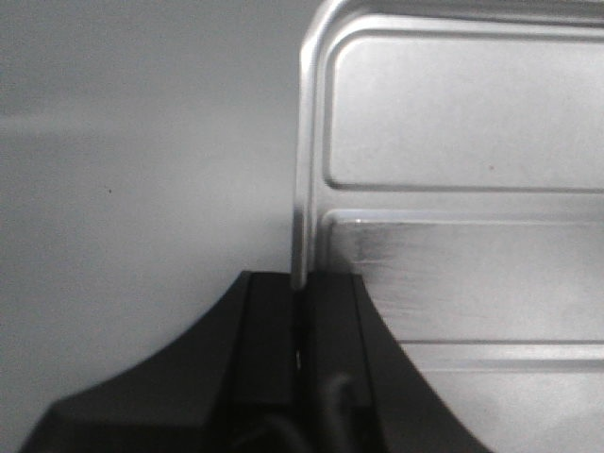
Tell me how far it is between pixel (366, 378) and pixel (500, 159). Measure in inches. Number only.
3.4
Depth to pixel (322, 310), please. Measure in inches. Number only.
3.9
I'm wondering how far pixel (497, 68) is from pixel (322, 310). Measure in inches. Number only.
3.3
Report the depth value at pixel (366, 378). Measure in inches. Number only.
3.0
Estimate the real-world distance between pixel (394, 19) and pixel (481, 390). Measure in inches. Number only.
4.5
What's the z-distance of pixel (481, 390) from the camera in inches? Number only.
5.8
